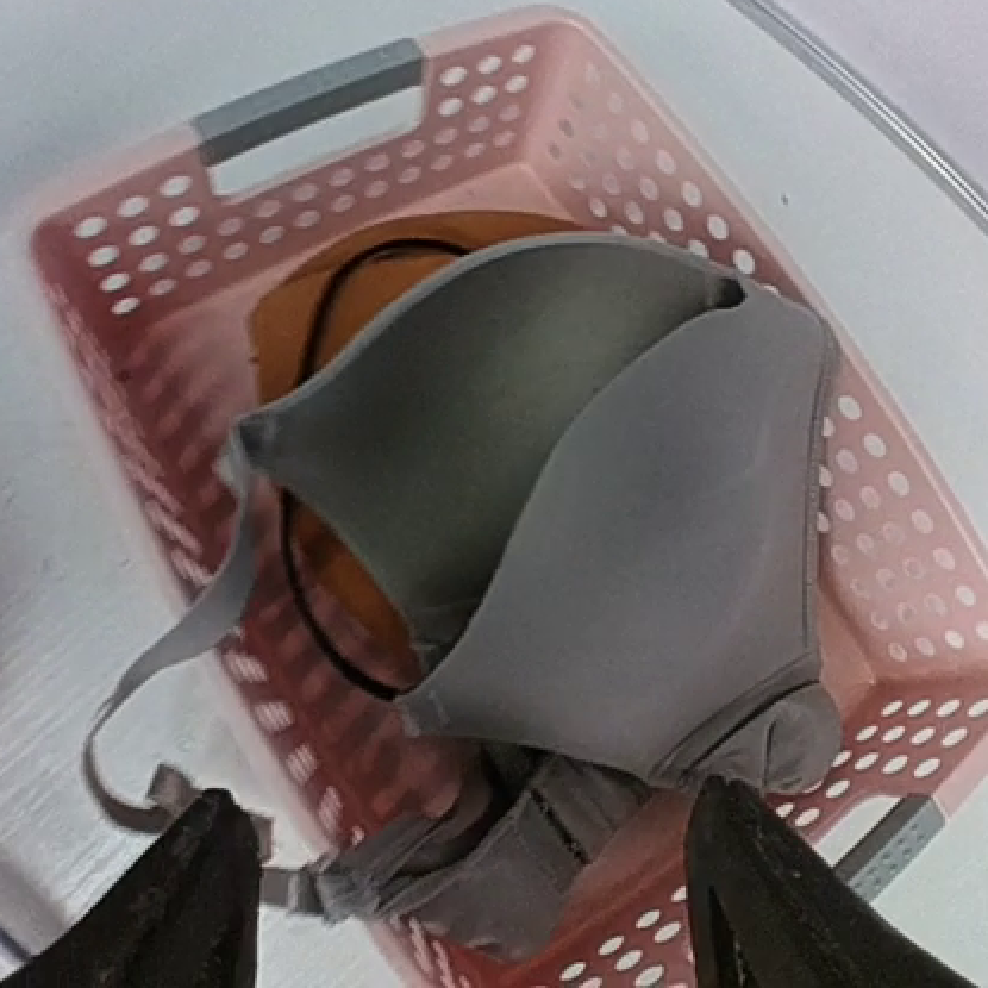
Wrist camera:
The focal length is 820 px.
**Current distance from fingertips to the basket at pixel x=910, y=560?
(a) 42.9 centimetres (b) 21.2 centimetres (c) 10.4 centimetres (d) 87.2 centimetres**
(b) 21.2 centimetres

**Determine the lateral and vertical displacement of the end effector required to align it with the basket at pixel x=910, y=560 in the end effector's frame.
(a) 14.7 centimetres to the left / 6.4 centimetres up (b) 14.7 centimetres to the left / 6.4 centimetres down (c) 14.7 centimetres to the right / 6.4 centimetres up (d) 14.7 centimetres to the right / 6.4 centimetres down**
(d) 14.7 centimetres to the right / 6.4 centimetres down

